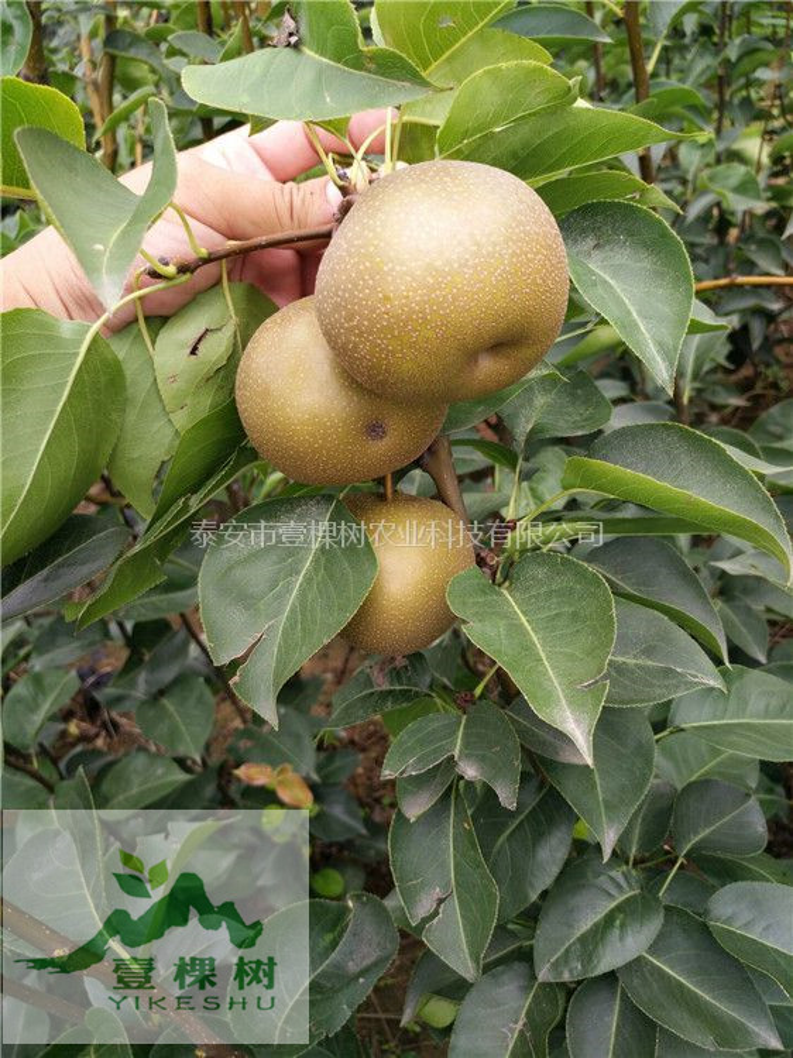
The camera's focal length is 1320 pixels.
> I'd like the real length of the brown stem on pear at [246, 248], please. Tell me briefly.
I'd guess 7.1 cm.
> Depth-wise, the pear at [443, 282] or the brown stem on pear at [246, 248]: which comes first? Tell me briefly.
It looks like the pear is nearer.
> Estimate how far from the lens the green leaf at [565, 140] is. Tell me briefly.
Roughly 46.3 cm.
> Ignore everything else; how wide is the brown stem on pear at [246, 248]? Tell me briefly.
Around 0.5 cm across.
> How wide should I open the fingers to get around the pear at [443, 282]? Tell me briefly.
8.2 cm wide.
